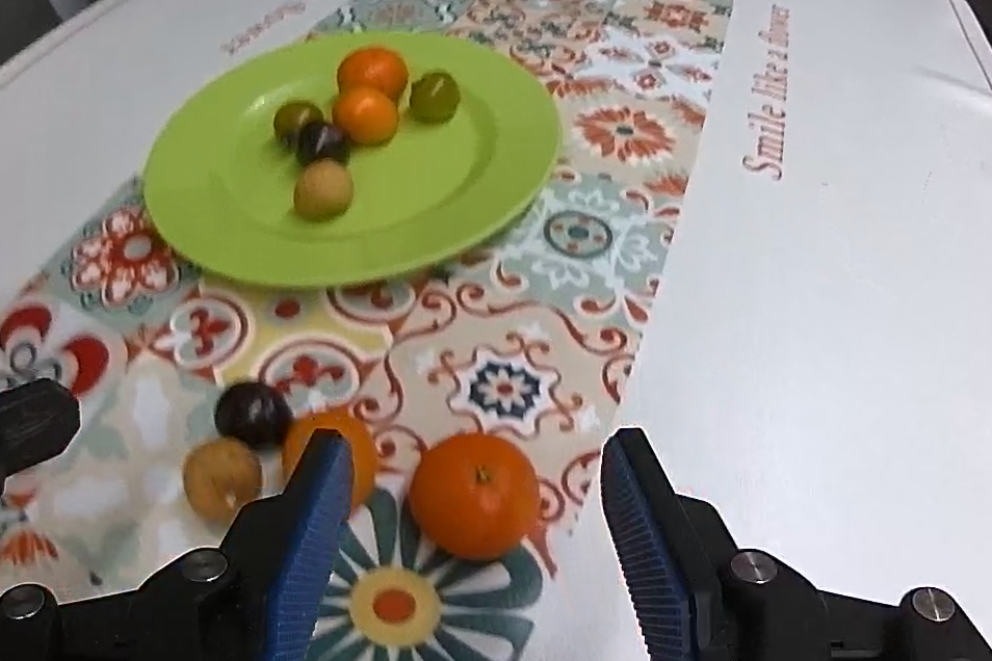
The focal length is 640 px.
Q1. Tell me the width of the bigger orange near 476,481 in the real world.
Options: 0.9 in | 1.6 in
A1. 1.6 in

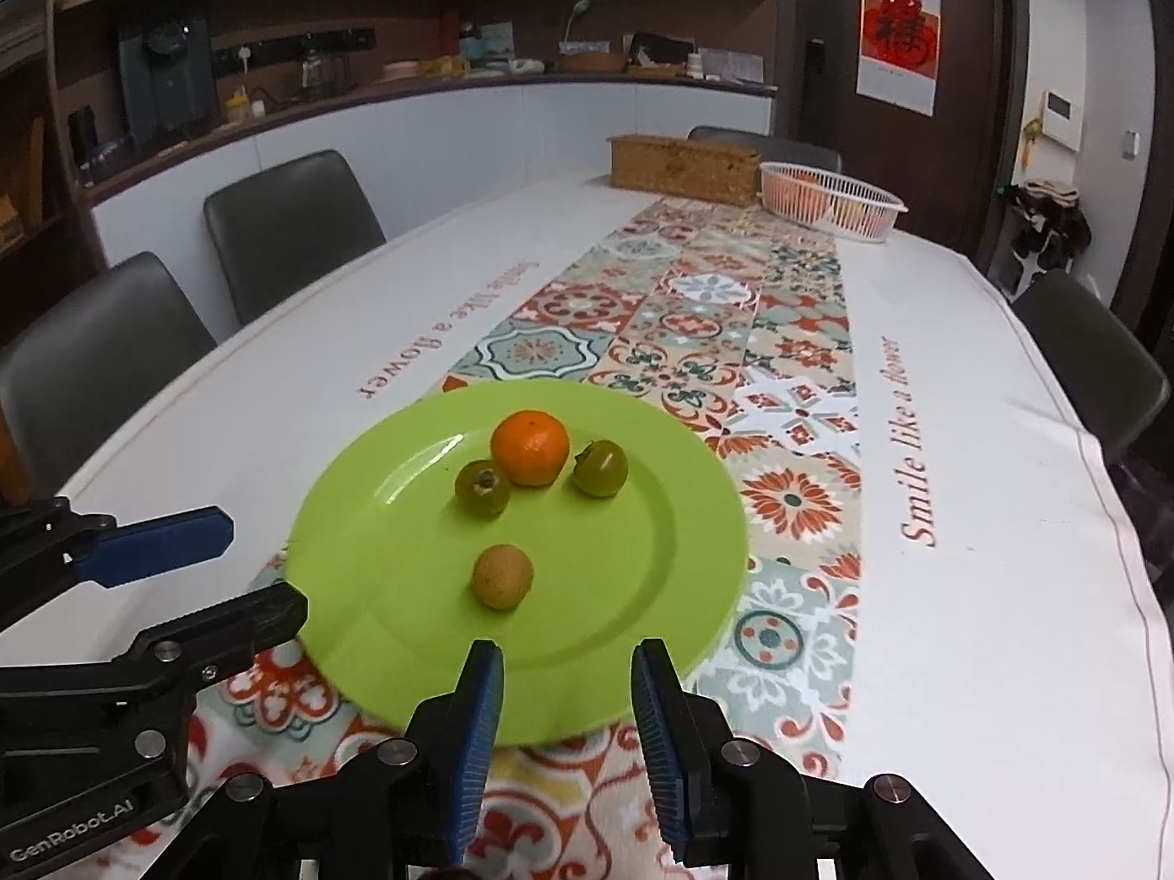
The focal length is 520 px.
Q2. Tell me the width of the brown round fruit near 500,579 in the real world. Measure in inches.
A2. 1.0 in

